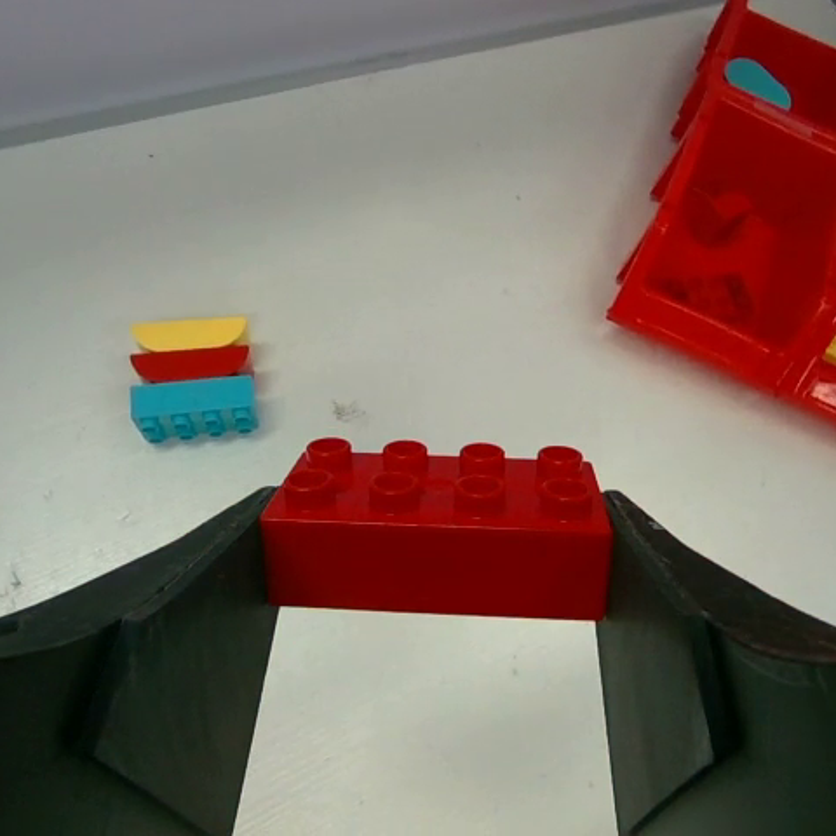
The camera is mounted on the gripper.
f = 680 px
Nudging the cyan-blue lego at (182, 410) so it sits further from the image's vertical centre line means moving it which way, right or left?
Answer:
left
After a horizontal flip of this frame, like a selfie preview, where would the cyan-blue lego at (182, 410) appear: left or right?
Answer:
right
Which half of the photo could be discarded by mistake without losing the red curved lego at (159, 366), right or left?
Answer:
right
